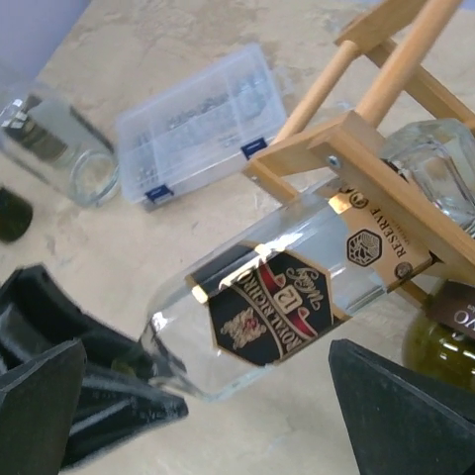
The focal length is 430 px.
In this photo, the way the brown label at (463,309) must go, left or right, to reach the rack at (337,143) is left.
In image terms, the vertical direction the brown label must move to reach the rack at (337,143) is up.
